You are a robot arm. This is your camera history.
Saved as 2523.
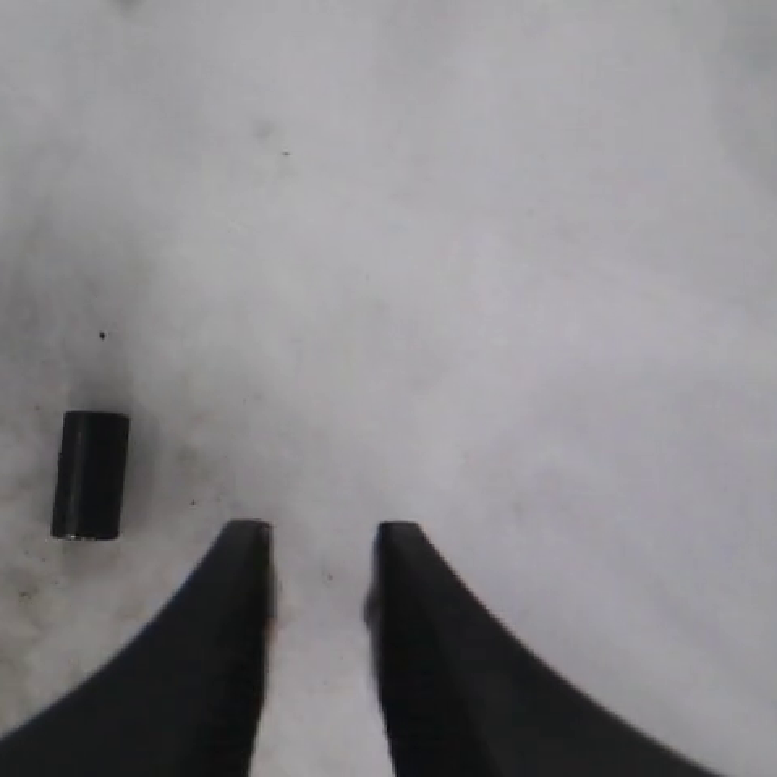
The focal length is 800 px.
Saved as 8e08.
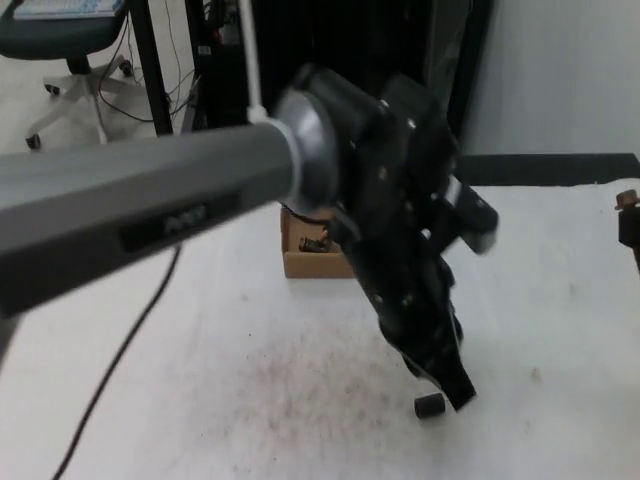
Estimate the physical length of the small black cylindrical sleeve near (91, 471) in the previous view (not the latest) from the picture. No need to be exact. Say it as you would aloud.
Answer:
three centimetres
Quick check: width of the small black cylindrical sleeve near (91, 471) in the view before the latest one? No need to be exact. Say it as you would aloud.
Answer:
two centimetres
